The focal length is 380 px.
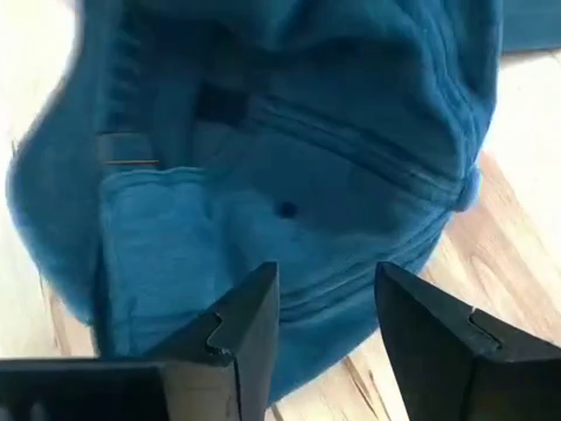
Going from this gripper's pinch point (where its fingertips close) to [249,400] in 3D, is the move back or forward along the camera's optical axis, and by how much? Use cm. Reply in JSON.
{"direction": "back", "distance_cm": 4.0}

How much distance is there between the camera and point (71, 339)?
0.198 m

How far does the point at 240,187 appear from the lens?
7.05 inches

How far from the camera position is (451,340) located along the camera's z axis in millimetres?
63

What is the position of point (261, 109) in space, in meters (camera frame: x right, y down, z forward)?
(-0.009, -0.047, 0.178)

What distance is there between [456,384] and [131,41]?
18.7 centimetres

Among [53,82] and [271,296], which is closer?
[271,296]

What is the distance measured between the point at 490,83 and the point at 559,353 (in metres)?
0.133

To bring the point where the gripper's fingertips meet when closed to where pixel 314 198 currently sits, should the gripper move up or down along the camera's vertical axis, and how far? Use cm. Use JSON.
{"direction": "up", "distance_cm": 2.4}

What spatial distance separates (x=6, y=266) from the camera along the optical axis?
0.730ft

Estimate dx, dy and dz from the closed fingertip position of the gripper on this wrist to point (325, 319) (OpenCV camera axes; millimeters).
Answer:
(4, 26, 48)

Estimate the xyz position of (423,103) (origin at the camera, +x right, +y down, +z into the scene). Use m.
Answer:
(0.057, -0.042, 0.148)

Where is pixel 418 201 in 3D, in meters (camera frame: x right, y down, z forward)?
(0.058, -0.004, 0.156)

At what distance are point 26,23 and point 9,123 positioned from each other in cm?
8.3

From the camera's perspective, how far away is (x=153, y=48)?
0.180 metres

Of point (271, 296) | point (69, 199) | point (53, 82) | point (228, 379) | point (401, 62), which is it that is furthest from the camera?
point (53, 82)

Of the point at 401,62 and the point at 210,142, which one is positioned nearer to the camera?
the point at 401,62

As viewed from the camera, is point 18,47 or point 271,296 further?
point 18,47

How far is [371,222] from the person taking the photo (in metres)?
0.158

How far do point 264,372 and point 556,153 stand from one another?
0.160 metres

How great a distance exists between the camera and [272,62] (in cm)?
16.7

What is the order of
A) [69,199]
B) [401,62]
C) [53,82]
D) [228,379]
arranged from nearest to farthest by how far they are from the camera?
[228,379] < [401,62] < [69,199] < [53,82]

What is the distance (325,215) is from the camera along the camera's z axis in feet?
0.537

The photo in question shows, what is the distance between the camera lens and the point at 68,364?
0.036 m

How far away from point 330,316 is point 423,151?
7.8 cm

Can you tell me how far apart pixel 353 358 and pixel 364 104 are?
0.349ft

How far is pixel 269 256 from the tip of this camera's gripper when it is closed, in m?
0.056
